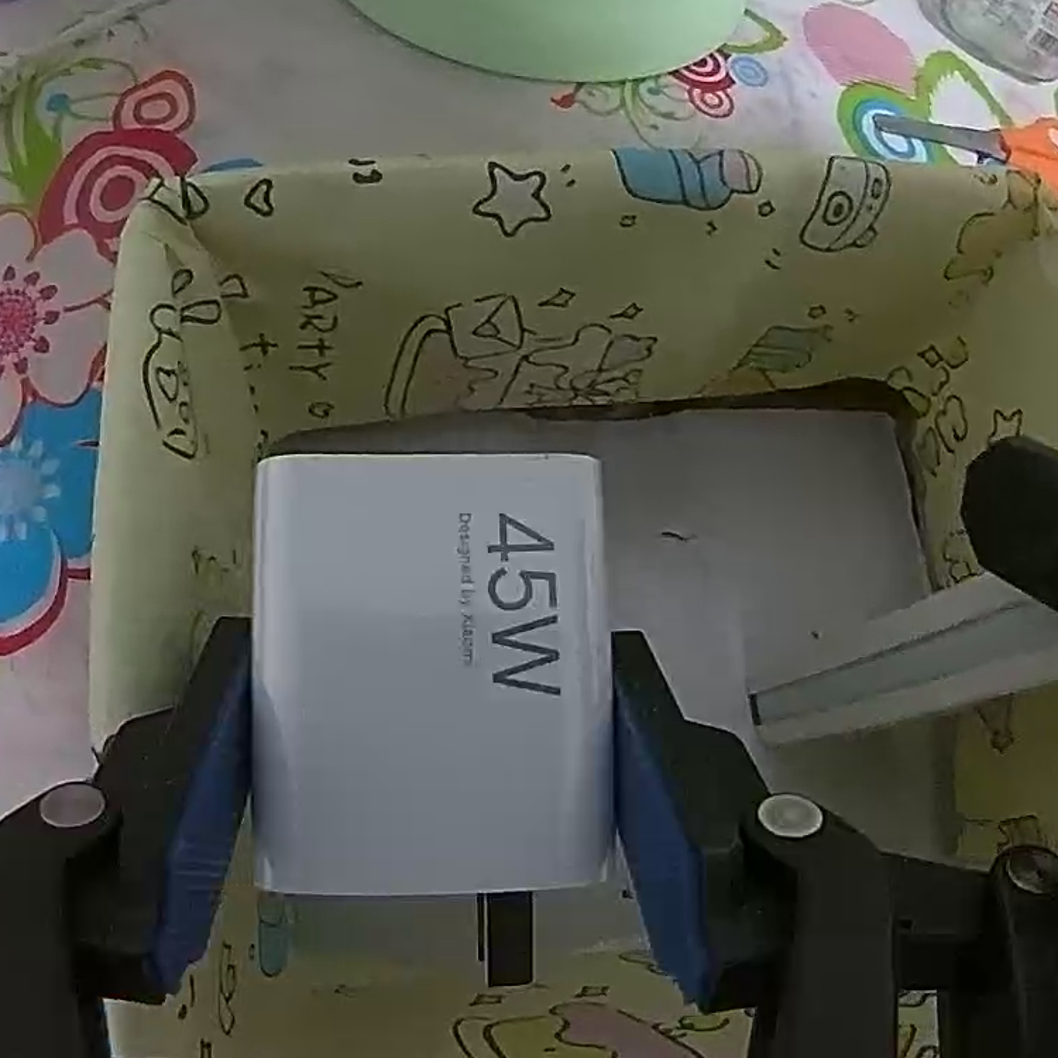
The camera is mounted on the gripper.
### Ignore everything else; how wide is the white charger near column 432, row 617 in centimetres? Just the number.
4.3

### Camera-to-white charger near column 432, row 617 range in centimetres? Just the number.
10.3

